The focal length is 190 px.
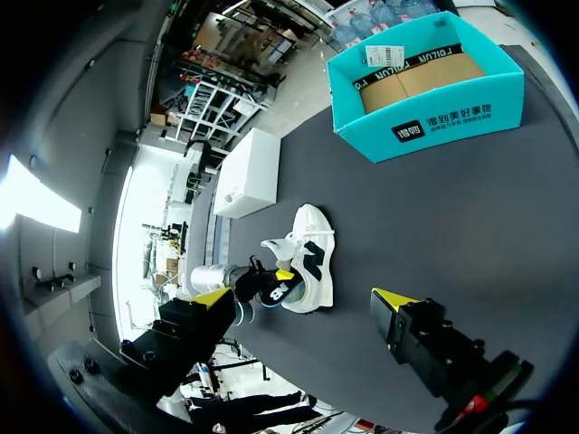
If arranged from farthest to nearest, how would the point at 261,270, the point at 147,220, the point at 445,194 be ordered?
the point at 147,220 → the point at 261,270 → the point at 445,194

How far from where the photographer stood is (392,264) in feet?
1.183

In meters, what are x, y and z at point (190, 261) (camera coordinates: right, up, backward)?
(-1.400, -0.487, -2.031)

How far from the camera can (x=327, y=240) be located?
471mm

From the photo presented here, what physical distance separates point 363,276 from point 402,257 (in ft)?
0.337

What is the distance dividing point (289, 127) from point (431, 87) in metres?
2.280

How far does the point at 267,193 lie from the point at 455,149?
0.616 meters

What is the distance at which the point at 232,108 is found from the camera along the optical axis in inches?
143.85

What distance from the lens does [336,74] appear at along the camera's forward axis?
1.292 feet

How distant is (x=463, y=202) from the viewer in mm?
261

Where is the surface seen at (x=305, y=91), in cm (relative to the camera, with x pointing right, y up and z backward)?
(3.2, 184.5, -222.0)

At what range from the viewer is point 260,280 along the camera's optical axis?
46.3 cm

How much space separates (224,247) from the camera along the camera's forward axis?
3.588 feet

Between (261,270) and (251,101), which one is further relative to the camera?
(251,101)

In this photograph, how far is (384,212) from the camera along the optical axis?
1.295 feet

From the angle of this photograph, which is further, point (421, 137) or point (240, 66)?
point (240, 66)

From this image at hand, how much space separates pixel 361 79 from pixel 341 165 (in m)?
0.289

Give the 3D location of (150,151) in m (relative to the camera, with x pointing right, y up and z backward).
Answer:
(-3.958, 1.851, -3.491)

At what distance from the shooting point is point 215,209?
90.2 centimetres

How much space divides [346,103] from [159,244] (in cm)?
461.2

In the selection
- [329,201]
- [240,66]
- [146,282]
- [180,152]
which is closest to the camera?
[329,201]

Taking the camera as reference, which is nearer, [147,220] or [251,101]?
[251,101]

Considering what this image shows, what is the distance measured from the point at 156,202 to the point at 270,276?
15.228 ft
